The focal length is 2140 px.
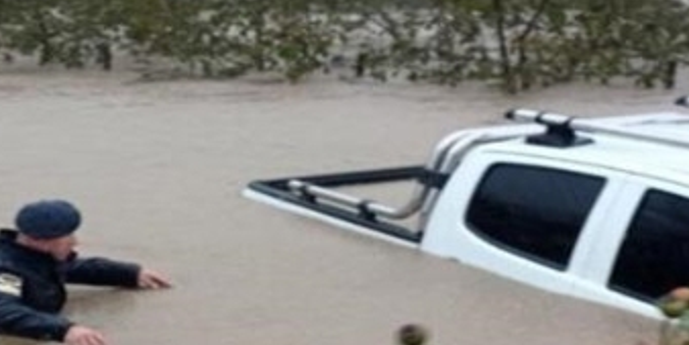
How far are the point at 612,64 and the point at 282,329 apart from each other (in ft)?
31.9

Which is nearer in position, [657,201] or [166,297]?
[657,201]

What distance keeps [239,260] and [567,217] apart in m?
2.14

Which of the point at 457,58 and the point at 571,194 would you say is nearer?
the point at 571,194

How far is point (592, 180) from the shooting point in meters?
7.11

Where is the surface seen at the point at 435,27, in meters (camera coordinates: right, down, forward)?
(0.76, -1.21, 18.04)

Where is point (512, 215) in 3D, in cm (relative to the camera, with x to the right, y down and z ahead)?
(59, 15, 747)

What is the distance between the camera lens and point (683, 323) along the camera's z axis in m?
2.80

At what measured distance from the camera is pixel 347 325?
7.76 m

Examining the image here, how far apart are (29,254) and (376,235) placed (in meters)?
1.35

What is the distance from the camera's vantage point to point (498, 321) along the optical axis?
725 centimetres

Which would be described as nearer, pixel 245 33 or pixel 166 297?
pixel 166 297

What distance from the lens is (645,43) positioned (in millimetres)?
17231

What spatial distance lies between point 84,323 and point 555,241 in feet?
6.50

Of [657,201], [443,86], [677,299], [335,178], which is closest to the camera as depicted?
[677,299]

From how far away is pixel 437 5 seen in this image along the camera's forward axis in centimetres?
1810

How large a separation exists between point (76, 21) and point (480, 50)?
3788 millimetres

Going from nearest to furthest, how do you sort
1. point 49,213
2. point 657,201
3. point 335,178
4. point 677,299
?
point 677,299
point 657,201
point 49,213
point 335,178

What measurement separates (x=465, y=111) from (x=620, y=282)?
8838 mm

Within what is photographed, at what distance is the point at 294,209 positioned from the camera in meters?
9.30

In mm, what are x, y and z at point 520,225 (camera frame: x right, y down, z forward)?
(609, 183, 7400)

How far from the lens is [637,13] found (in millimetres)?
17303

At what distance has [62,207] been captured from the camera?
26.7ft
